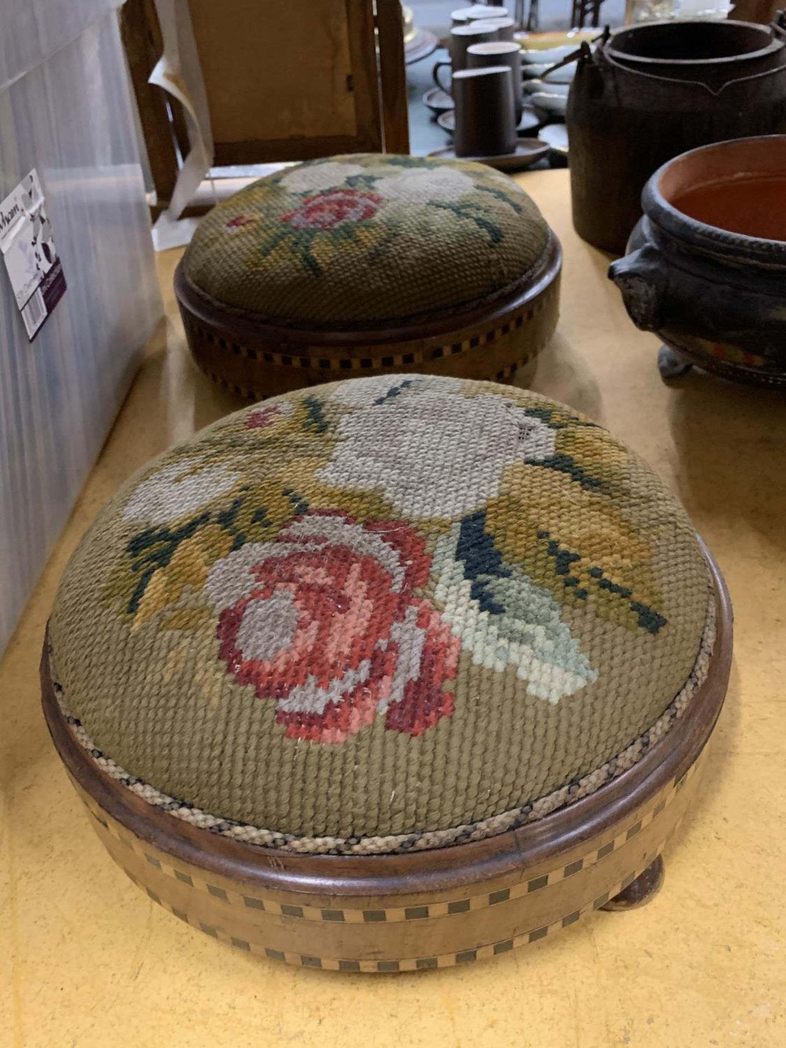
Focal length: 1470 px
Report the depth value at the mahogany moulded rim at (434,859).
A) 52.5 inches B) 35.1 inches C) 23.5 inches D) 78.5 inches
C)
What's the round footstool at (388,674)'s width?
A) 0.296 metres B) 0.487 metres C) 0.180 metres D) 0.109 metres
A)
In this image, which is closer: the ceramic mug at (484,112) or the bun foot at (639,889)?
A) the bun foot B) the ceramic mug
A)
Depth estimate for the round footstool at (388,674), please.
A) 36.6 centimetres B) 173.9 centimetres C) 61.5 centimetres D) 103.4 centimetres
C)
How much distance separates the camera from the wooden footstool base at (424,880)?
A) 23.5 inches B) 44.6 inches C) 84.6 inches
A)
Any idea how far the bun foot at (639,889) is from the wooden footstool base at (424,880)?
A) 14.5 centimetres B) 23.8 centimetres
A)
